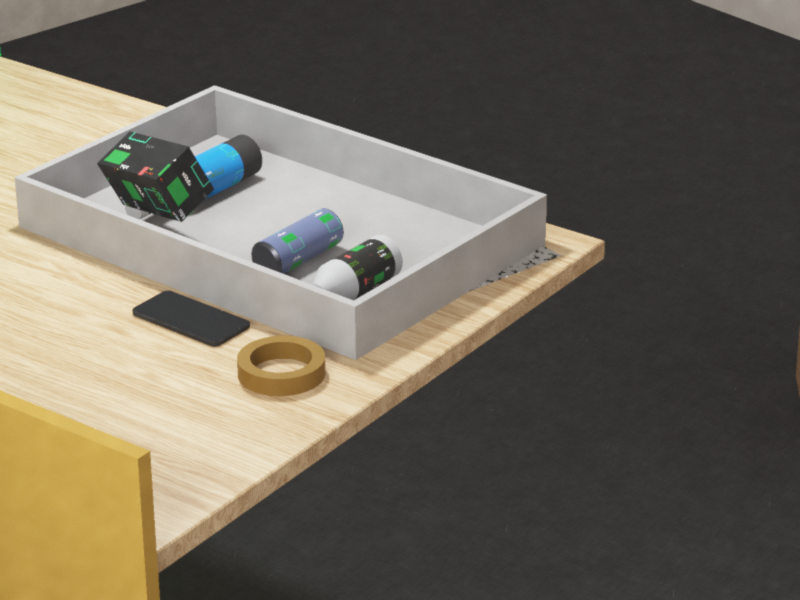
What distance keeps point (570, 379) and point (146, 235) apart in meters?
1.806

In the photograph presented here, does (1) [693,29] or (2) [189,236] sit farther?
(1) [693,29]

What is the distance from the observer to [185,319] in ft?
10.129

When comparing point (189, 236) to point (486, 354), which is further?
point (486, 354)

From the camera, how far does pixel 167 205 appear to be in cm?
320.1

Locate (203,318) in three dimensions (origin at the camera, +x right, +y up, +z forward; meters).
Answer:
(-0.249, -0.023, 3.089)

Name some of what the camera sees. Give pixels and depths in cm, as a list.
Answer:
- bottle (361,268): 311.3 cm
- box (155,176): 317.1 cm

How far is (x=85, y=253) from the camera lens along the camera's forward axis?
3270 mm

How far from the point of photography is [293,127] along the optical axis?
3.491m

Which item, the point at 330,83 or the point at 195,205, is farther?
the point at 330,83

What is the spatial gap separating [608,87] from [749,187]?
0.650 metres

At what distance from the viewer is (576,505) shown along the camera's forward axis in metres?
4.432

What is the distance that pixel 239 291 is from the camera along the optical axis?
10.168 ft

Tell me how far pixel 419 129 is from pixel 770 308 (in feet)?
3.850

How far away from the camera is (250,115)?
11.611 feet

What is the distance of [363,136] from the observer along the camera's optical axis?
341.7cm

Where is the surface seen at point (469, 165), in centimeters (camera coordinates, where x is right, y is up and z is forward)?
(16.3, 31.6, 572.2)

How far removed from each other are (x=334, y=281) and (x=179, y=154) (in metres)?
0.282
